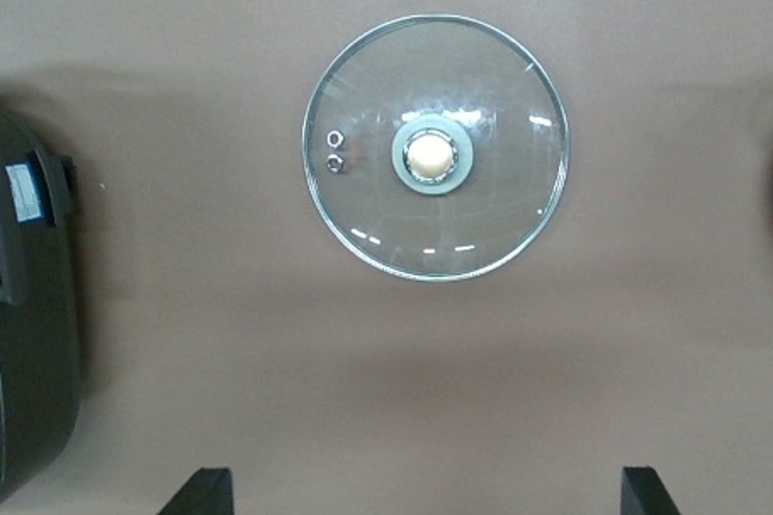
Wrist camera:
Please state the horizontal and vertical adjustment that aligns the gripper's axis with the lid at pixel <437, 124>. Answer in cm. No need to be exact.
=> 2cm left and 12cm up.
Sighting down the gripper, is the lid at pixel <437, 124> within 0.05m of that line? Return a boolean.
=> False
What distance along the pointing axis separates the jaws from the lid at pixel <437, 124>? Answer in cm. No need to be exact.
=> 42cm.
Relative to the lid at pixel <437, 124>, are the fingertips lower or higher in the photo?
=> Lower.
